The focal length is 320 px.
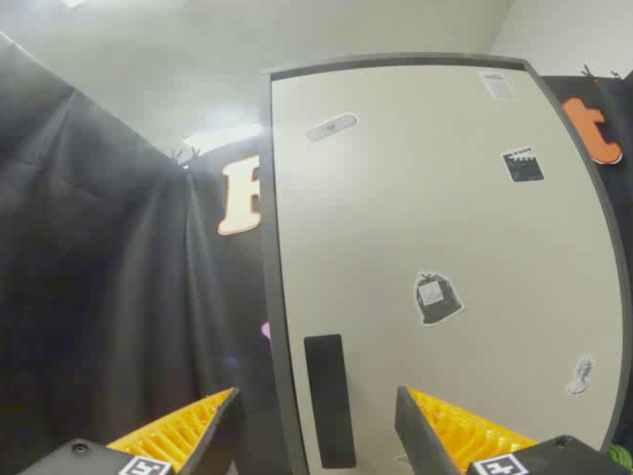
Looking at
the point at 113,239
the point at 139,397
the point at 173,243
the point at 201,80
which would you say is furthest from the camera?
the point at 201,80

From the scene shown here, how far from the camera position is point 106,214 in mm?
802

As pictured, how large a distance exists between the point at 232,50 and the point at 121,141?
103.6cm

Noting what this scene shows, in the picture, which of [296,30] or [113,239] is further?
[296,30]

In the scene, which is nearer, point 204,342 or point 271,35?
point 204,342

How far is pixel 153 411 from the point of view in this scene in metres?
0.65

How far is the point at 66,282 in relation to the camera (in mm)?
620

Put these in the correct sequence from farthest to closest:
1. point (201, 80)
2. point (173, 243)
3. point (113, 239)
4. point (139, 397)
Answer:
point (201, 80), point (173, 243), point (113, 239), point (139, 397)

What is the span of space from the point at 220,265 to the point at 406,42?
5.799 ft

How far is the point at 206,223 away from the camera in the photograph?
1.12 metres

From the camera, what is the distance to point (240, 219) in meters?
1.08

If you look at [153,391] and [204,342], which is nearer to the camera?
[153,391]

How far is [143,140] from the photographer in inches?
39.24

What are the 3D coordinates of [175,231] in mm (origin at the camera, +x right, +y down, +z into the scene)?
(-514, -35, 1072)

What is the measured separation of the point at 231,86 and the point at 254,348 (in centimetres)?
178.2

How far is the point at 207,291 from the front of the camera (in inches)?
38.32

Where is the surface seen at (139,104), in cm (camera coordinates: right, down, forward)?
(-117.2, -103.7, 168.8)

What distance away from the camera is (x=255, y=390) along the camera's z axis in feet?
2.64

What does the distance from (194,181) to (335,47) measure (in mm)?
1218

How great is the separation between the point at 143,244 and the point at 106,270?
185mm

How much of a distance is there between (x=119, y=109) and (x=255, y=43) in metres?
1.03

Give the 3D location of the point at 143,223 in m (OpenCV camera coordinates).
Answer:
(-0.577, -0.065, 0.945)

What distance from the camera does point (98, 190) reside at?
0.78 meters
